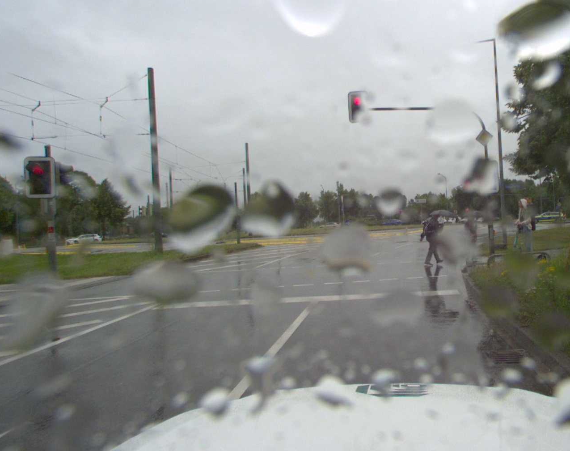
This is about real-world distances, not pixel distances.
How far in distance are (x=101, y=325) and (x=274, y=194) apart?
32.7m

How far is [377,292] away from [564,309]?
4.56m

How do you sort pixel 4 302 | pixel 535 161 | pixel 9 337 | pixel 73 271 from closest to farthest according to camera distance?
pixel 9 337
pixel 4 302
pixel 73 271
pixel 535 161

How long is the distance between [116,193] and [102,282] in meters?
79.6

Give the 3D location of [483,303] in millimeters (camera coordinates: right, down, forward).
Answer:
(3347, 1302, 6761)

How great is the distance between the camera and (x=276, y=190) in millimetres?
38607

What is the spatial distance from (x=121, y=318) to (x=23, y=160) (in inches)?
242

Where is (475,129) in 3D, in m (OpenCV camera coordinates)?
(6.07, -3.01, 12.77)

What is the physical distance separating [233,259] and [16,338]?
11.0 m

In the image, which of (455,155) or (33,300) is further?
(455,155)

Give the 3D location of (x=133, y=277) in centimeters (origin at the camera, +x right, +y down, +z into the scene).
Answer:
(-422, 150, 1419)

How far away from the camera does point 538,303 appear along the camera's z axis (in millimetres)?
4595

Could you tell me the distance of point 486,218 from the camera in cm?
1252

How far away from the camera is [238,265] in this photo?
15791 mm

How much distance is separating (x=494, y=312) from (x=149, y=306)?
20.0ft

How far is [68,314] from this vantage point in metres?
8.50

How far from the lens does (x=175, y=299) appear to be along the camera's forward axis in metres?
9.56

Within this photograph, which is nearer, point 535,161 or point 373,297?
point 373,297

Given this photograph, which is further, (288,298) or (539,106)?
(288,298)

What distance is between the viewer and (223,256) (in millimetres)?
20104

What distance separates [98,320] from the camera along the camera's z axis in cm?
799

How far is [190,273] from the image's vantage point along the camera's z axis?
14446 mm

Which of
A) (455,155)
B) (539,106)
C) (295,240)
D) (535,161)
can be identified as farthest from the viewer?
(295,240)
